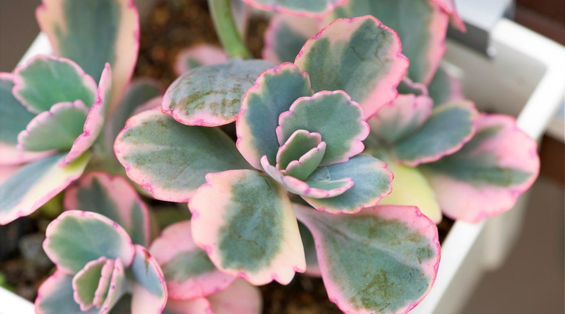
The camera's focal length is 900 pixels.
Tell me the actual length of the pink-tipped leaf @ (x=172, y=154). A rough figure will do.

5 cm

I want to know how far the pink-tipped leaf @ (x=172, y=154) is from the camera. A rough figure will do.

31 cm

